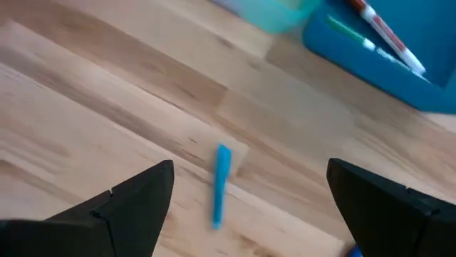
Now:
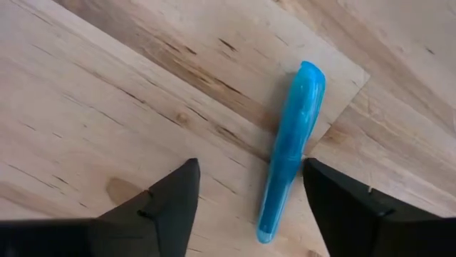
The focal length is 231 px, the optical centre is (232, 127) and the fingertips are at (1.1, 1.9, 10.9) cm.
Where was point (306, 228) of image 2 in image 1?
[239, 221]
